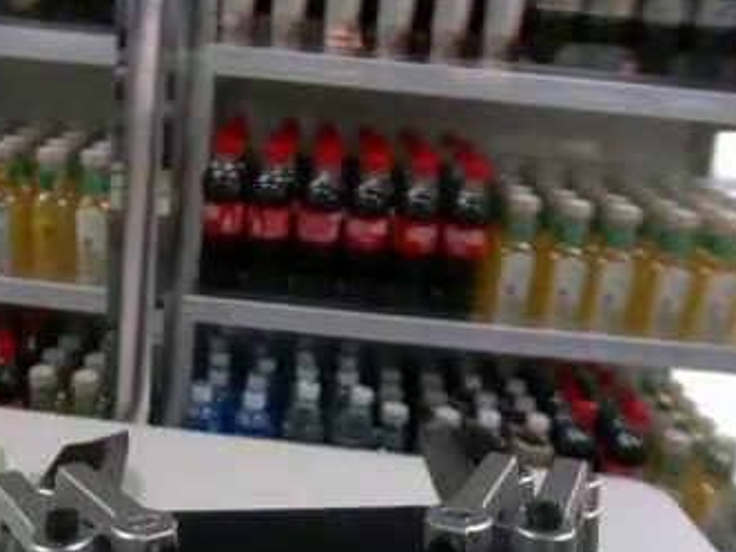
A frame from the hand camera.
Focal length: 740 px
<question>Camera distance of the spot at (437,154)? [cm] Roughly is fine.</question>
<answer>117 cm</answer>
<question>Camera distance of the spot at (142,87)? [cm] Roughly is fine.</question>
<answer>87 cm</answer>
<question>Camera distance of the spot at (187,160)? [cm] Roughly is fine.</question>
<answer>101 cm</answer>
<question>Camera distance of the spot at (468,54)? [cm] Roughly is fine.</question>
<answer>106 cm</answer>
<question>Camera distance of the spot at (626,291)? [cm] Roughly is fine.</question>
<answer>112 cm</answer>
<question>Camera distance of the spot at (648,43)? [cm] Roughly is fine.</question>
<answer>108 cm</answer>
